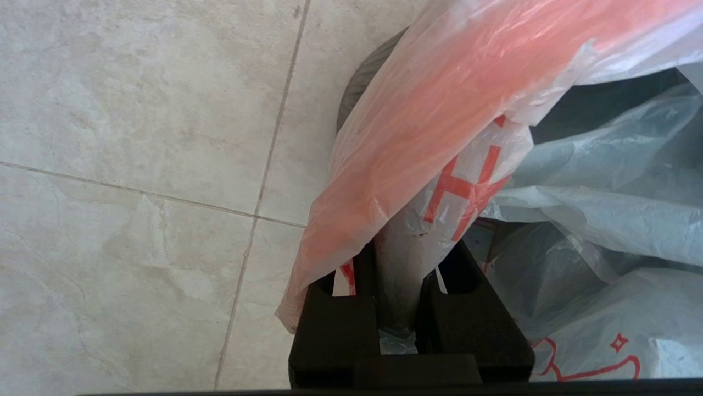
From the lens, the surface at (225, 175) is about 34.4 centimetres away.
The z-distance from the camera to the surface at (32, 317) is 35.3 centimetres.
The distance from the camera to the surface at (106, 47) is 29.5 centimetres.
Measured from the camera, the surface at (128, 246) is 34.9 centimetres away.
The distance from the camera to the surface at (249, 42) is 31.3 centimetres.
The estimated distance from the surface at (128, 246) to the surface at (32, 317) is 12.1 centimetres.
